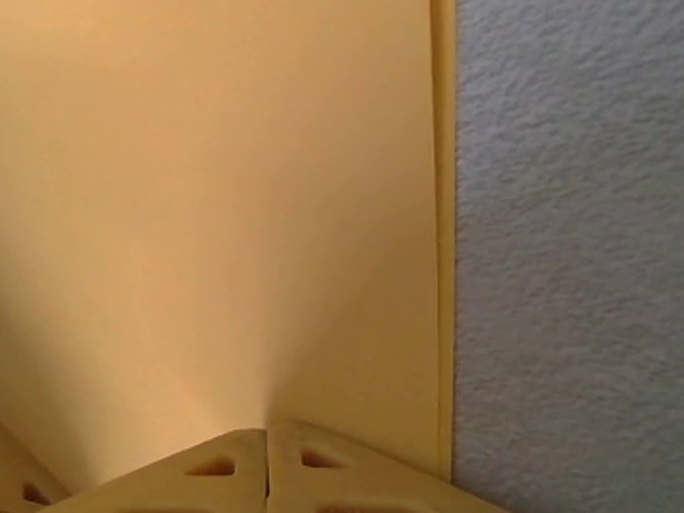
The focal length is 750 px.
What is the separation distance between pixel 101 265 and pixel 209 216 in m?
0.026

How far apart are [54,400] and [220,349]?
5.1 centimetres

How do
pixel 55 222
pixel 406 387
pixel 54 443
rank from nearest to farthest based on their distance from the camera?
pixel 406 387
pixel 55 222
pixel 54 443

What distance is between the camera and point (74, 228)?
0.338 ft

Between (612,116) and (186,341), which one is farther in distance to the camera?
(186,341)

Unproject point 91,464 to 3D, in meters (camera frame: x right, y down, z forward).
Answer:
(-0.044, 0.036, 0.130)

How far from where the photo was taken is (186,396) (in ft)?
0.337

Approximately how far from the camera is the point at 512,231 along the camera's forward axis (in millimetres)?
65

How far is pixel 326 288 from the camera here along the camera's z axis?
0.079 m

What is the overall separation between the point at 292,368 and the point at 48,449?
75 mm

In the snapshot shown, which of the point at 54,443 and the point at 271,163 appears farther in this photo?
the point at 54,443

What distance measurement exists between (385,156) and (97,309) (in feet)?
0.192

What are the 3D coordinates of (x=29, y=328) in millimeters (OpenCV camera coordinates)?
(-53, 12, 123)

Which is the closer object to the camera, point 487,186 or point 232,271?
point 487,186

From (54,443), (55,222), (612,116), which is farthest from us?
(54,443)

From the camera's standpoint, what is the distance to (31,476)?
14.0 cm

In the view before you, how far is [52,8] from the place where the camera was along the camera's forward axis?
0.087 metres

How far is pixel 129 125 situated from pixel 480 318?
4.6 cm

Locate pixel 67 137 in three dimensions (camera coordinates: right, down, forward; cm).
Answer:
(-3.7, -1.6, 9.5)

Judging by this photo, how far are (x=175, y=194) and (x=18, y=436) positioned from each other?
8.5 cm

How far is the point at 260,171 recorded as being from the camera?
0.254ft

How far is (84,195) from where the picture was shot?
9.8cm

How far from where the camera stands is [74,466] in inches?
5.31
